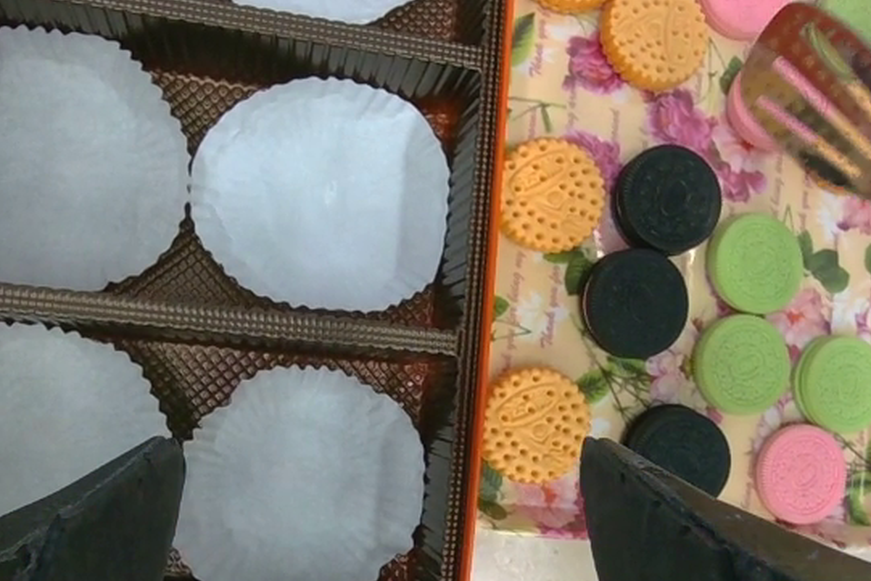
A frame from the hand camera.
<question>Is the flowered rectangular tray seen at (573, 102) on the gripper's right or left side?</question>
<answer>Right.</answer>
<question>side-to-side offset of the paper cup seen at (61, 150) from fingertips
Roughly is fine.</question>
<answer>12 cm left.</answer>
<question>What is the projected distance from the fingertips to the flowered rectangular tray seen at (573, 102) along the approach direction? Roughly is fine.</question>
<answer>Around 20 cm.</answer>
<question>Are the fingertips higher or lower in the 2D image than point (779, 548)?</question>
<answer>Higher.</answer>
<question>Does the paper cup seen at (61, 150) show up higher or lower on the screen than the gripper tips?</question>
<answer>Higher.</answer>
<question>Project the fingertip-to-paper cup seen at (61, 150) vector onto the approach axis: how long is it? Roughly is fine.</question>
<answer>Around 15 cm.</answer>
